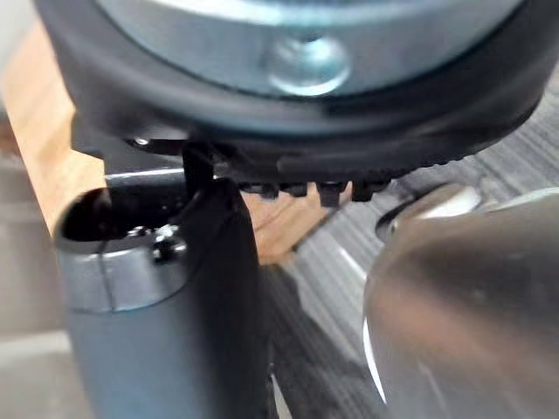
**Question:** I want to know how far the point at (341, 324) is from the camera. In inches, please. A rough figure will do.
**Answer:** 25 in.

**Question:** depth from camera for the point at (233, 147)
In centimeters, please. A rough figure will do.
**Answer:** 6 cm.

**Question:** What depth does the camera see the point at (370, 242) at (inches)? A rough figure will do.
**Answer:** 24 in.

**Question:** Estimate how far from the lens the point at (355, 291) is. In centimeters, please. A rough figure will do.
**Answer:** 62 cm.

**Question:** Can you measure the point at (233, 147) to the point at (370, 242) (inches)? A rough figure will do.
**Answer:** 23 in.

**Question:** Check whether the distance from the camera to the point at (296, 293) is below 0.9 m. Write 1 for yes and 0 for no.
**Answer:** 1

